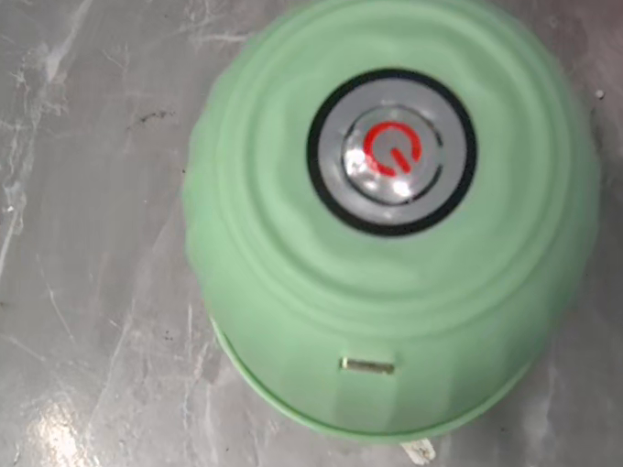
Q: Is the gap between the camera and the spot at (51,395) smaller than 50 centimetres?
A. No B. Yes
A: B
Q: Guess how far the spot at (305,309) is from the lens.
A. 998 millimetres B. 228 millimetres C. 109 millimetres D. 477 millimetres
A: C
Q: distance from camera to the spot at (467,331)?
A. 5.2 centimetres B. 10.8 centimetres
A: B
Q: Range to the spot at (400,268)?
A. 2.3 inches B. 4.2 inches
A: B
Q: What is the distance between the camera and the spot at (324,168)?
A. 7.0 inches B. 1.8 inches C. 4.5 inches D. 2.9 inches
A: C
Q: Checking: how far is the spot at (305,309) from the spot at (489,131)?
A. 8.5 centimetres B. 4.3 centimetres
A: B
